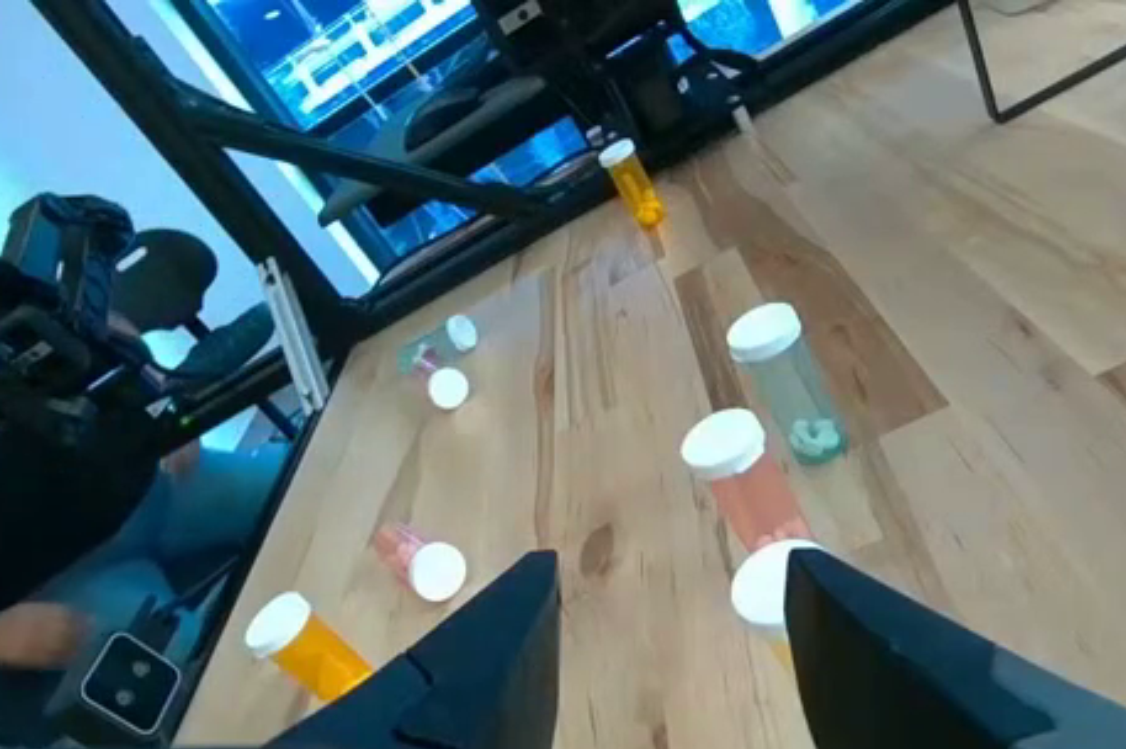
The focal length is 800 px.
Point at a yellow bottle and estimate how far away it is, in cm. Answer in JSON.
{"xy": [619, 158], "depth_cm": 57.9}
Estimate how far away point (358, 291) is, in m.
0.794
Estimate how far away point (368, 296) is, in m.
0.779
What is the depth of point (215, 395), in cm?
80.4
